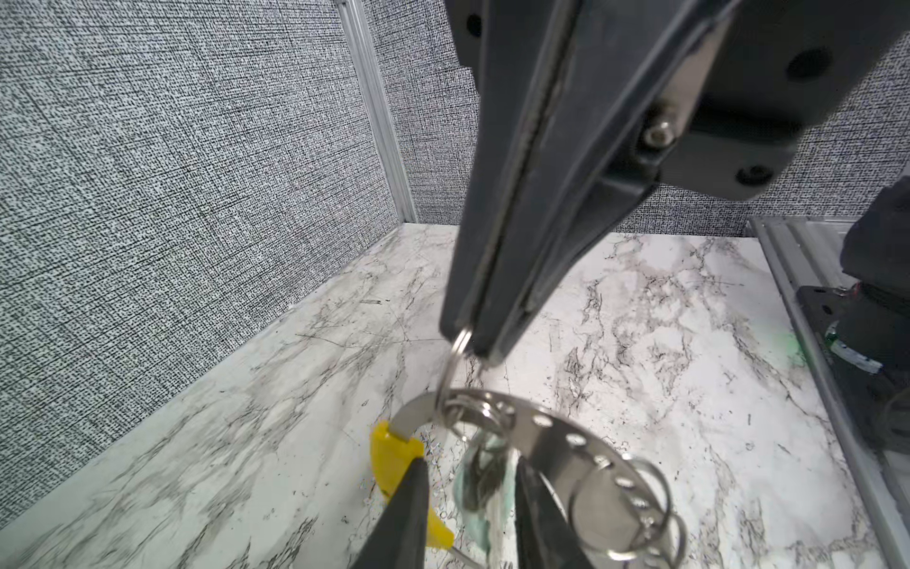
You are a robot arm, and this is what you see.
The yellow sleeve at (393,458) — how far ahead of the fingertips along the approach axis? 0.007 metres.
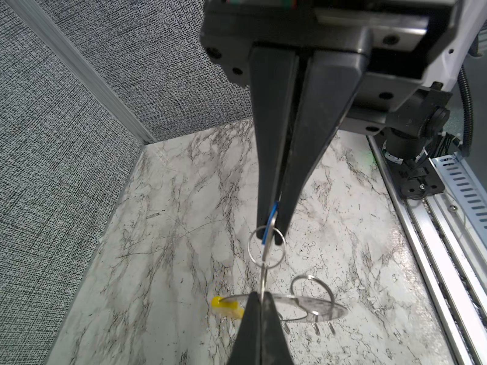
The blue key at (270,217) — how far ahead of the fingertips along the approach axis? 0.019 metres.
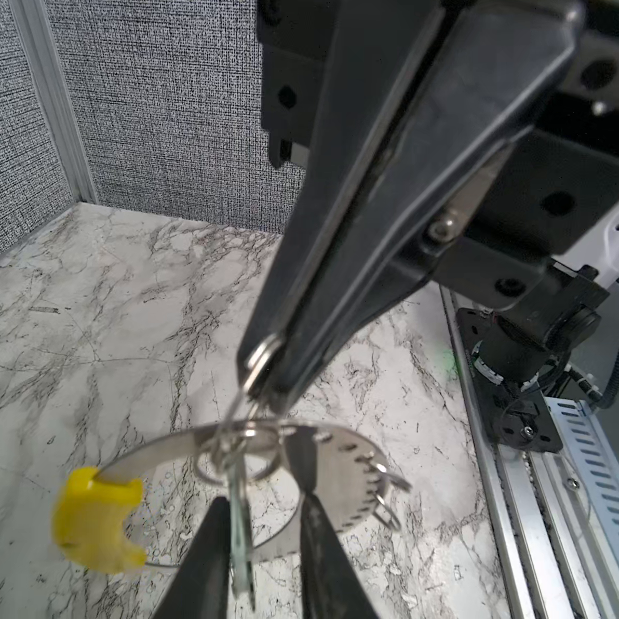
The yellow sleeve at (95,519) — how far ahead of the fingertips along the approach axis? 0.006 metres.
